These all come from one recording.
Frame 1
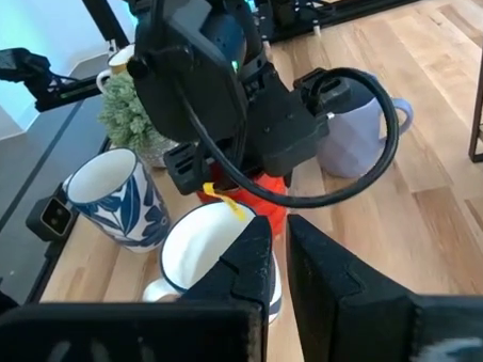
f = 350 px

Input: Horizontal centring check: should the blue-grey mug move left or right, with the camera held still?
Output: right
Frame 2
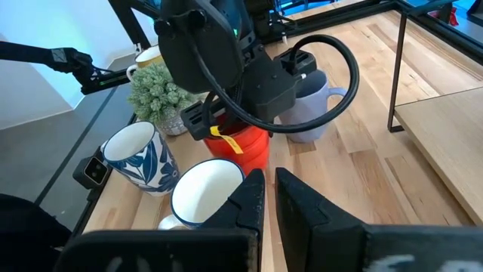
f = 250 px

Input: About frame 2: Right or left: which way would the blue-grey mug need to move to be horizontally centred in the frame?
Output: right
